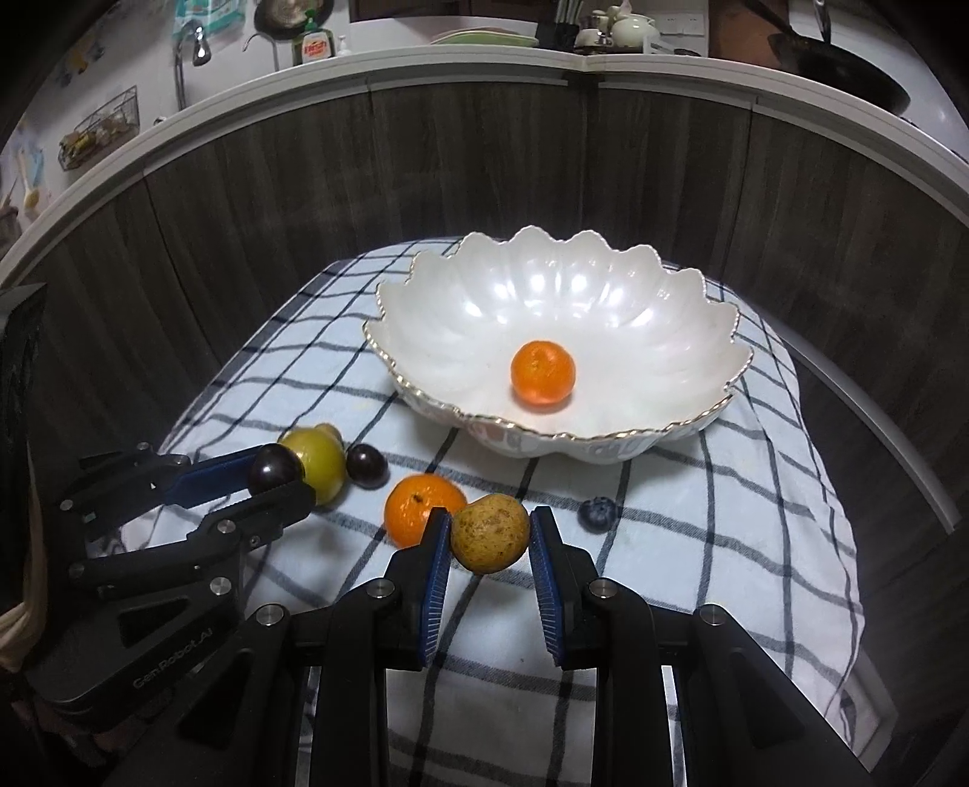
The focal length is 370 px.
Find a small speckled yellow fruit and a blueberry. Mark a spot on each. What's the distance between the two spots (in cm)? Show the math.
Small speckled yellow fruit: pixel (489, 531), depth ≈ 10.7 cm
Blueberry: pixel (600, 512), depth ≈ 19.5 cm
Offset across the image ≈ 6.4 cm
Depth offset = 19.5 - 10.7 = 8.8 cm
Straight-line distance = √(offset across the image² + depth offset²) = √(6.4² + 8.8²) = 10.9 cm
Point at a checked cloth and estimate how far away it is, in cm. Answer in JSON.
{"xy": [731, 514], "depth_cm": 19.4}
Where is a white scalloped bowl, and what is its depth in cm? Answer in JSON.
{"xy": [658, 356], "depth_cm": 29.2}
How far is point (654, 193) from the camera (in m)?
0.549
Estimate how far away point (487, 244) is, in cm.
34.7
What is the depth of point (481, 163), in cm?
58.2
